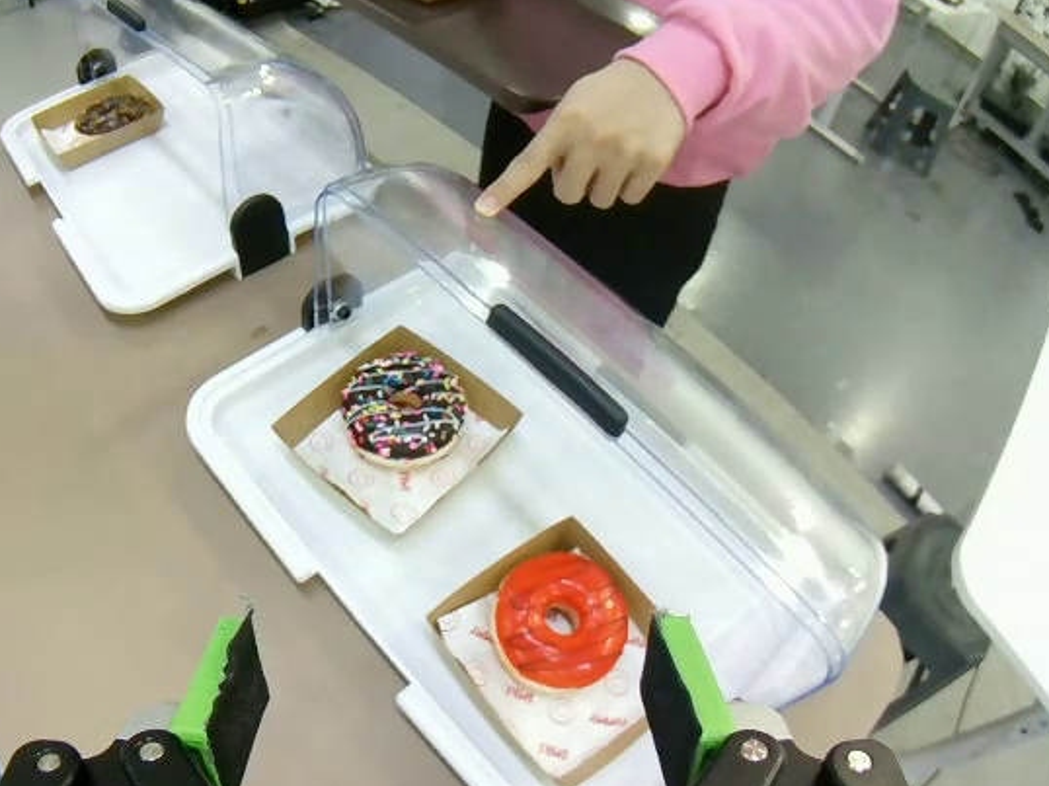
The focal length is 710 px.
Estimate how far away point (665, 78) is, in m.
0.380
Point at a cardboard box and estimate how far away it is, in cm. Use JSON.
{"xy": [92, 147], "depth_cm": 69.7}
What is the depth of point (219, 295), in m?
0.619
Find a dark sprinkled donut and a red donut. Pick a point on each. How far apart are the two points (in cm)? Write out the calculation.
Dark sprinkled donut: at (404, 402), depth ≈ 52.6 cm
Red donut: at (560, 586), depth ≈ 44.9 cm
Difference across the image ≈ 16.1 cm
Depth difference = 52.6 - 44.9 = 7.7 cm
Straight-line distance = √(difference across the image² + depth difference²) = √(16.1² + 7.7²) = 17.8 cm
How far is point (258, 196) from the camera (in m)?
0.580
